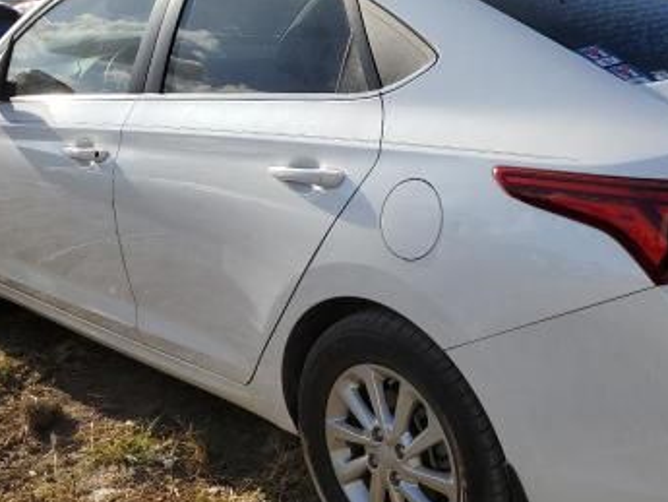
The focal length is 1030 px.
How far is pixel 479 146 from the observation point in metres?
2.21

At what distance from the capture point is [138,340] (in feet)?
11.2

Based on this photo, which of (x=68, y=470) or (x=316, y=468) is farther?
(x=68, y=470)

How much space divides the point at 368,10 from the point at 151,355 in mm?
1384

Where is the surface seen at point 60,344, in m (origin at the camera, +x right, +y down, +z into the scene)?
(-1.15, 0.39, 4.52)

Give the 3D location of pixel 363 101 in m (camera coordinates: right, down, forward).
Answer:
(0.07, -0.37, 2.55)

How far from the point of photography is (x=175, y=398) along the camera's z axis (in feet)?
12.8

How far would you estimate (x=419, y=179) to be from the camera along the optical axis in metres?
2.30

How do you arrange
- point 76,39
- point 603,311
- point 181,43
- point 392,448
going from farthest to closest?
point 76,39
point 181,43
point 392,448
point 603,311

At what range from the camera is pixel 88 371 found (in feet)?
13.9

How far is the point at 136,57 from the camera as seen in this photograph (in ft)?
11.2

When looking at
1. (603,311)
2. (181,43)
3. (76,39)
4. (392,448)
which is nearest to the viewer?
(603,311)

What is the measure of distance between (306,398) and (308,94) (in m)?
0.79

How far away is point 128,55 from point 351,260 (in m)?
1.43

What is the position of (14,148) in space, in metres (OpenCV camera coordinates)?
(-1.15, -0.37, 3.90)

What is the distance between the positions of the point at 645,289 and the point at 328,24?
125 cm

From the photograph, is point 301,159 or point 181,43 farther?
point 181,43

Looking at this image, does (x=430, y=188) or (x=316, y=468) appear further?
(x=316, y=468)

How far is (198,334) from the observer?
10.2ft

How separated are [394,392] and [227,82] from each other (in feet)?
3.59

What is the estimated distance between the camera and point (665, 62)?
90.3 inches

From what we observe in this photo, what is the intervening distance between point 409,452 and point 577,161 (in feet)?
2.74

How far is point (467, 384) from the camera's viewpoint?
2226 millimetres
